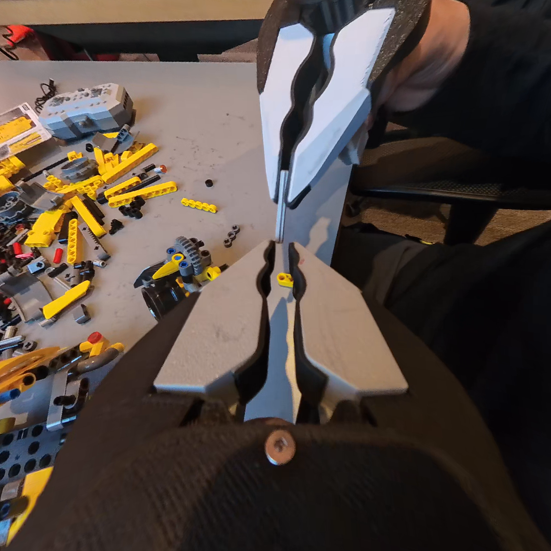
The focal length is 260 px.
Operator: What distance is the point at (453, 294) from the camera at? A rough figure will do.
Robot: 0.17m.
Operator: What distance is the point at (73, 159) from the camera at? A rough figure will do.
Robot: 0.32m.
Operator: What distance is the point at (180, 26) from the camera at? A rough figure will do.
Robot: 0.39m.
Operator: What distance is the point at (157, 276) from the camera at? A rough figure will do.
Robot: 0.17m.
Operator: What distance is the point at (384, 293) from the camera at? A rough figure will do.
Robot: 0.26m.
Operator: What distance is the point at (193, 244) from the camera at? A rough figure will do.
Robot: 0.17m.
